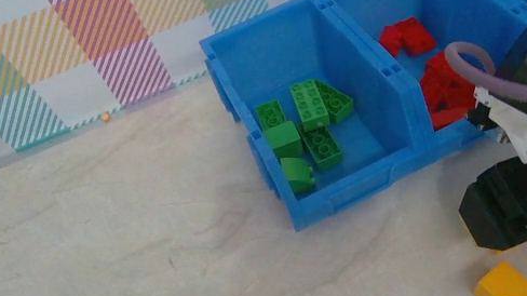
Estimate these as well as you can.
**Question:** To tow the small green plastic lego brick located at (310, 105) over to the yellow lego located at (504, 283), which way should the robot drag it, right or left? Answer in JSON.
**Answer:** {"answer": "right"}

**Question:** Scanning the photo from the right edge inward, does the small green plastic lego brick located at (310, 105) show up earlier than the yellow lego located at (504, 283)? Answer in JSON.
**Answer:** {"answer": "no"}

